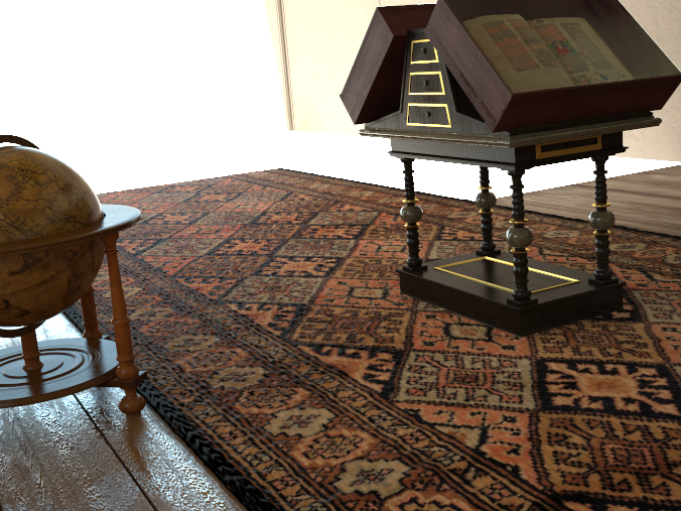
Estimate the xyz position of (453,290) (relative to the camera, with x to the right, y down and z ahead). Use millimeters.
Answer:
(716, 222, 5638)

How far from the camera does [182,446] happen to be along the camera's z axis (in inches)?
162

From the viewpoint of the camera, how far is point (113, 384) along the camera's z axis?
448cm

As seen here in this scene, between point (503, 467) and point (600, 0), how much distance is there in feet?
10.1

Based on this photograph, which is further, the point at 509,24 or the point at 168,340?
the point at 168,340

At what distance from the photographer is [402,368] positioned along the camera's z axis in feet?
15.7

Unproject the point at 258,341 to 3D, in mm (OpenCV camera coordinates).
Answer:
(-499, 520, 5465)

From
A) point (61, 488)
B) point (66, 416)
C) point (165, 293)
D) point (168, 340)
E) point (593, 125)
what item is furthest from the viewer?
point (165, 293)

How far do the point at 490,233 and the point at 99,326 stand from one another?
281cm

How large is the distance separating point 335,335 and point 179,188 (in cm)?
770

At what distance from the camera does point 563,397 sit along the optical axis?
13.8 ft

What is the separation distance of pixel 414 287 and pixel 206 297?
1591 millimetres

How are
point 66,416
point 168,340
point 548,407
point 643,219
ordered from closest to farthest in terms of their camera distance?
point 548,407 → point 66,416 → point 168,340 → point 643,219

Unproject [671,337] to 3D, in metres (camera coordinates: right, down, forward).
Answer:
(1.82, 0.45, 4.91)

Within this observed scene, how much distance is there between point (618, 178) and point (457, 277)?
540cm

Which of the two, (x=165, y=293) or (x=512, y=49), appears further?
(x=165, y=293)

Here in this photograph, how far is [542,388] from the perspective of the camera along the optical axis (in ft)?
14.3

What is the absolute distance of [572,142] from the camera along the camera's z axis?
5.08 meters

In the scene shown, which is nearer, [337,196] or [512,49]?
[512,49]

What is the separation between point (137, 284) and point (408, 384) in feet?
10.9

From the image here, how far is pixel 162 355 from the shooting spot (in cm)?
538

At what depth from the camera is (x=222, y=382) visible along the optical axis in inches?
190

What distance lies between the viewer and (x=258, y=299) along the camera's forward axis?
21.1 ft
